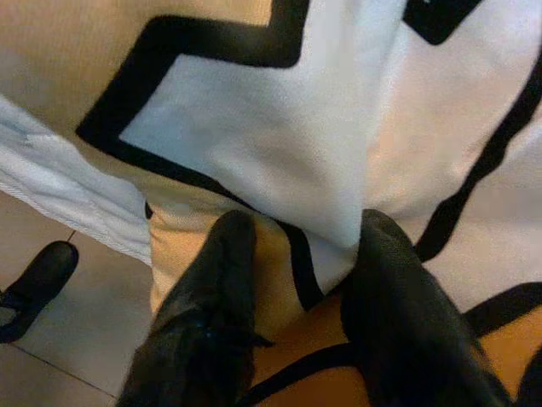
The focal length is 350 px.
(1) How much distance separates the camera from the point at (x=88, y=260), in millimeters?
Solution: 590 millimeters
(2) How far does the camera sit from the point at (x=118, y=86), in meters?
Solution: 0.063 meters
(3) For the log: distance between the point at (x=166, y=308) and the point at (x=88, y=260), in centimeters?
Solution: 60.8 centimeters
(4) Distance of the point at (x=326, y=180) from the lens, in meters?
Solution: 0.068 meters
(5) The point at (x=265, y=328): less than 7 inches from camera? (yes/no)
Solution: Yes
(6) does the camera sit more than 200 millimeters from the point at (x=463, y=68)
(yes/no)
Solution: No
